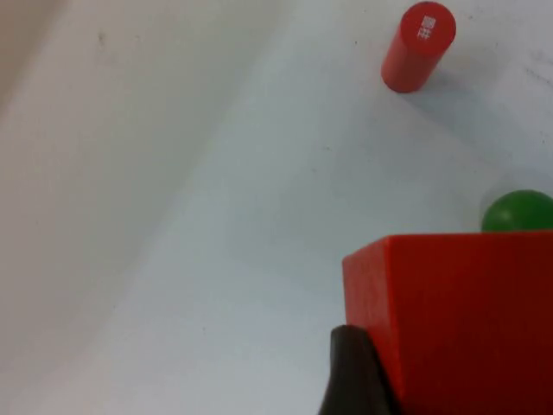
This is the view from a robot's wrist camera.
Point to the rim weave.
can't see any rim weave
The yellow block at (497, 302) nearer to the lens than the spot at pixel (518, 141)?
not in frame
